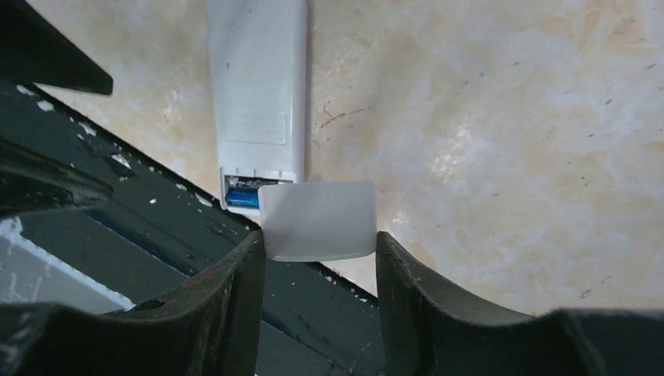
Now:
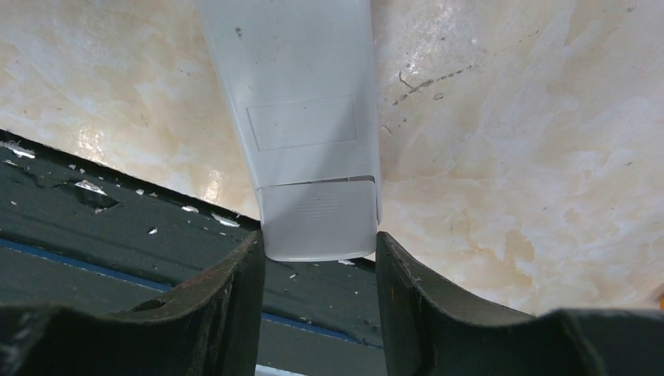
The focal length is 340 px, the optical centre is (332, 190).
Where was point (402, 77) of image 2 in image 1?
[325, 109]
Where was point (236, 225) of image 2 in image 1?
[210, 205]
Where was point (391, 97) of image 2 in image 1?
[319, 122]
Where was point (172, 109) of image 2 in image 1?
[184, 113]
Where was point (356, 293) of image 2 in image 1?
[293, 284]
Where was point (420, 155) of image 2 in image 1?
[340, 167]
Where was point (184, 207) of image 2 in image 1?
[177, 185]
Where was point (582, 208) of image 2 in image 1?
[468, 230]
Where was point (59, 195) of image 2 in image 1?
[101, 164]
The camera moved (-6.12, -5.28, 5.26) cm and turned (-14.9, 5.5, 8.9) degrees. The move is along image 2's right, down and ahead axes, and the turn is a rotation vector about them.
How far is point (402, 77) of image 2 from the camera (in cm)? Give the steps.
Same point in image 1: (325, 109)
Lens distortion: small
With the camera's turn undone = (325, 109) rotated by (14.9, -5.5, -8.9) degrees = (268, 11)
Disparity in x = 268 − 402 = -134 px
Pixels from centre = 268 − 332 = -64 px
Depth = (focal length × move right − pixels from centre × move ahead) / disparity = (340 × (-6.12) − (-64) × 5.26) / (-134) = (-2080.8 − (-336.64)) / (-134) = -1744.16 / (-134) = 13.0 cm
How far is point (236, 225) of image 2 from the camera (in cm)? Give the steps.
Same point in image 1: (210, 205)
Lens distortion: small
With the camera's turn undone = (210, 205) rotated by (14.9, -5.5, -8.9) degrees = (166, 137)
Disparity in y = 137 − 225 = -88 px
Pixels from centre = 137 − 190 = -53 px
Depth = (focal length × move down − pixels from centre × move ahead) / disparity = (340 × (-5.28) − (-53) × 5.26) / (-88) = (-1795.2 − (-278.78)) / (-88) = -1516.42 / (-88) = 17.2 cm
